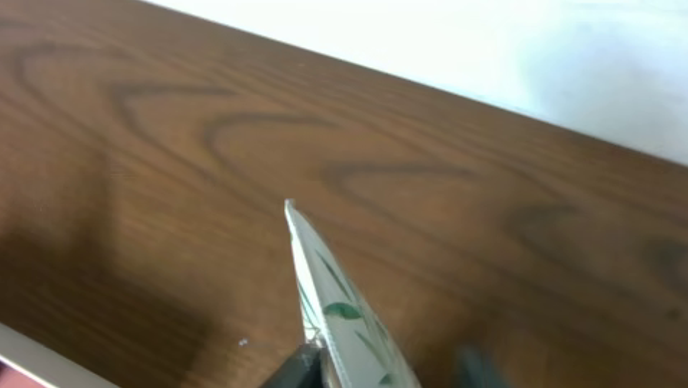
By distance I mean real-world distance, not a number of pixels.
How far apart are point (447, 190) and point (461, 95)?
88 millimetres

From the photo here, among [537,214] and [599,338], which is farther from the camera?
[537,214]

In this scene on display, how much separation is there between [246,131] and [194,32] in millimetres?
127

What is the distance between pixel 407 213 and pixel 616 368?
15.9 centimetres

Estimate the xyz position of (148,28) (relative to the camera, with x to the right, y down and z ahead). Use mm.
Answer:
(-174, -148, 438)

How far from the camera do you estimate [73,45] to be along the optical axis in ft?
1.43

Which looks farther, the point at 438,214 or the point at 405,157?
the point at 405,157

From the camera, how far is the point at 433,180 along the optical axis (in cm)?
32.9

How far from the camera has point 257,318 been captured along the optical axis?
0.961 ft

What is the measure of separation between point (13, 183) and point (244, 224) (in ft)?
0.60

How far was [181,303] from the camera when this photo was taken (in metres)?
0.30

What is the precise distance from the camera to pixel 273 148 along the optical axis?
1.172 ft

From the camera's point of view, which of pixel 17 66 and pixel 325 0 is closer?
pixel 325 0

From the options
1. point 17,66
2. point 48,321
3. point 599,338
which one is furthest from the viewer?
point 17,66

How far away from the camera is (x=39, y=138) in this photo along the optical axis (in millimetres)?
385

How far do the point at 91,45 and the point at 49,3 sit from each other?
8.1cm

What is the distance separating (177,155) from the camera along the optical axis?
14.29 inches

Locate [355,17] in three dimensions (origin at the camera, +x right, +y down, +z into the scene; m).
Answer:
(0.009, -0.129, 0.349)

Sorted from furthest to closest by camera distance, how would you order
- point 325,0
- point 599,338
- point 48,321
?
1. point 325,0
2. point 48,321
3. point 599,338

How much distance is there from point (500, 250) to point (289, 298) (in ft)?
0.46

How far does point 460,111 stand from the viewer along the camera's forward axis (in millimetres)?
358

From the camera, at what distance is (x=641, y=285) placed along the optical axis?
275 millimetres

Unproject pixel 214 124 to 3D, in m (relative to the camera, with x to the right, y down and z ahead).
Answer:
(-0.100, -0.054, 0.375)
